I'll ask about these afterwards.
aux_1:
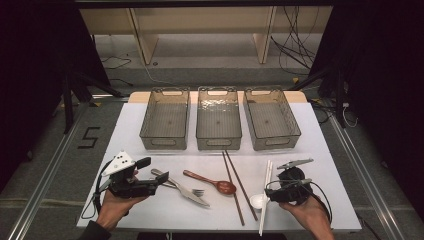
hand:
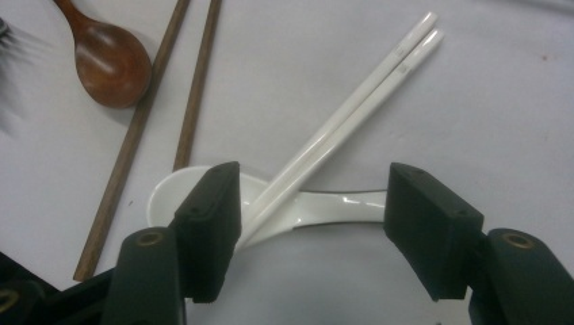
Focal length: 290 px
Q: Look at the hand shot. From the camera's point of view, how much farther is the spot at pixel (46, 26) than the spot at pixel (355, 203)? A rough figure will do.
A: About 2 inches.
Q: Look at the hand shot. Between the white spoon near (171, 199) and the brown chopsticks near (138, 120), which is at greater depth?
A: The brown chopsticks lies farther out.
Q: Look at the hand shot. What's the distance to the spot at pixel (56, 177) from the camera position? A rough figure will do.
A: About 7 inches.
